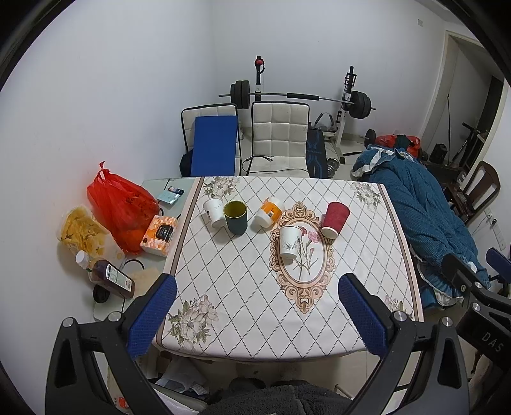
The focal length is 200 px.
**How long is the green cup near [235, 217] please?**
11.9 cm.

**In three-dimensional space, how far apart are the table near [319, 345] and the orange cup near [270, 213]?**
44.0 cm.

**Looking at the picture, what's the actual width of the green cup near [235, 217]?**
6.8 cm.

**Find the distance between the green cup near [235, 217] and the white cup near [213, 212].**
8.3 cm.

**How far does the orange cup near [270, 213] lie from the point of view of this shot?**
64.4 cm.

